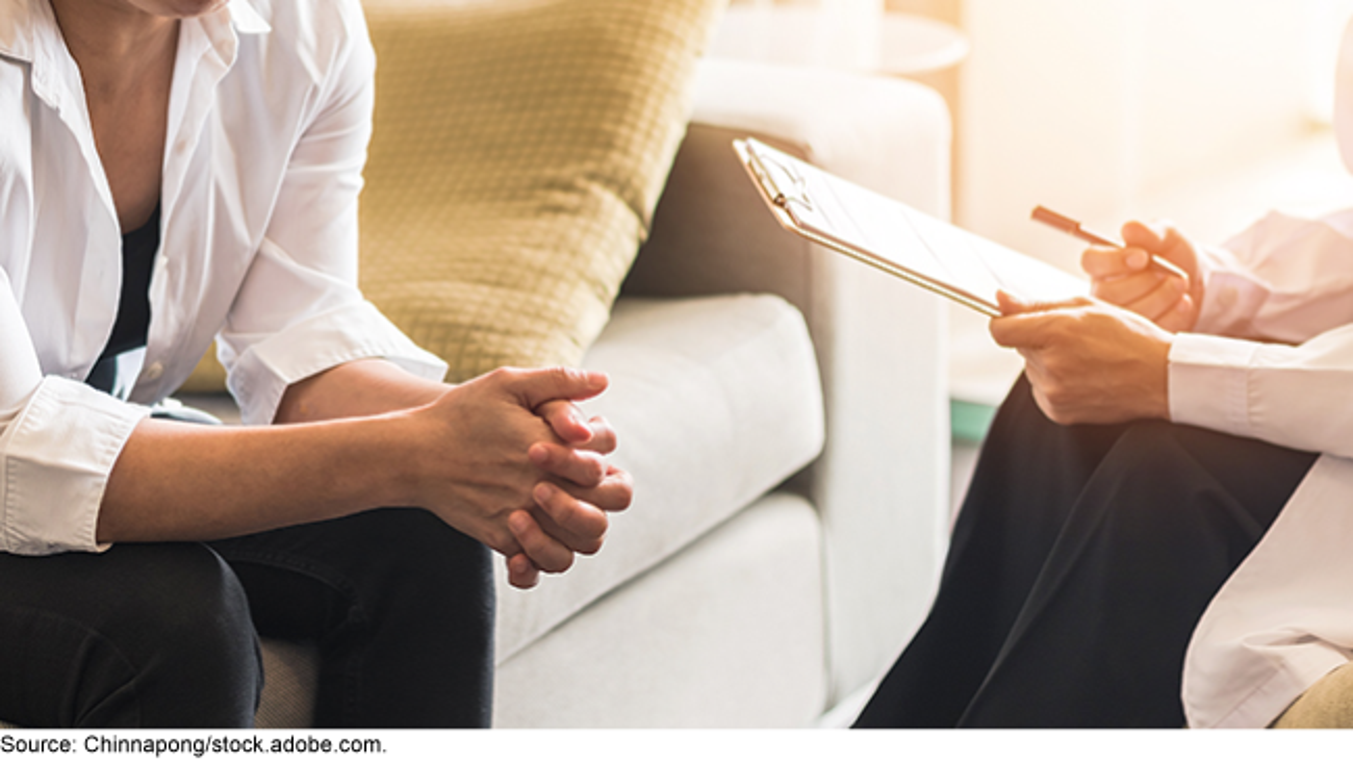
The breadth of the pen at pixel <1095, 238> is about 0.01 m.
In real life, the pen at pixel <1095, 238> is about 0.15 m long.
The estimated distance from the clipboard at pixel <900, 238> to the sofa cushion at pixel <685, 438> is 0.42 m.
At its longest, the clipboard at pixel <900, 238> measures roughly 0.32 m.
